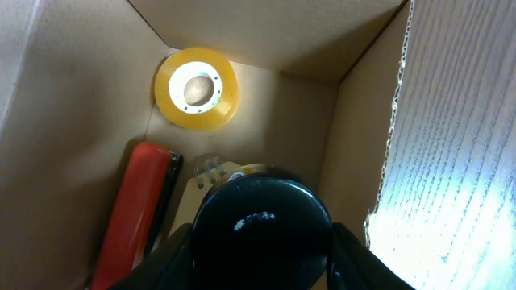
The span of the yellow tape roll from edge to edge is 2.3 in.
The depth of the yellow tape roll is 7.3 in.
